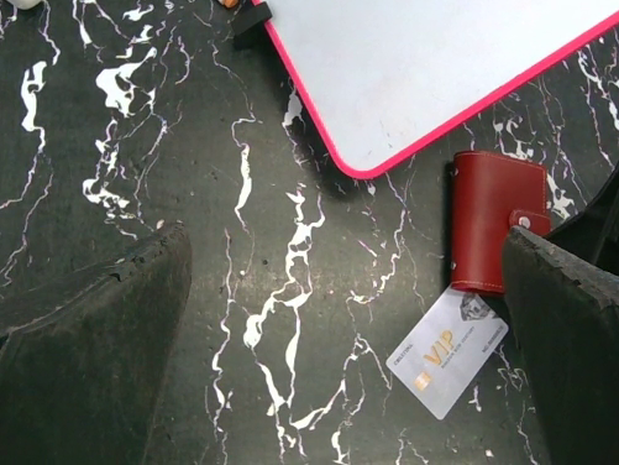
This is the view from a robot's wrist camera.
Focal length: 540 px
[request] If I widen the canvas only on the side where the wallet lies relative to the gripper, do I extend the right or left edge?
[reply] Right
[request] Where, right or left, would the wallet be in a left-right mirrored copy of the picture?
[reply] Left
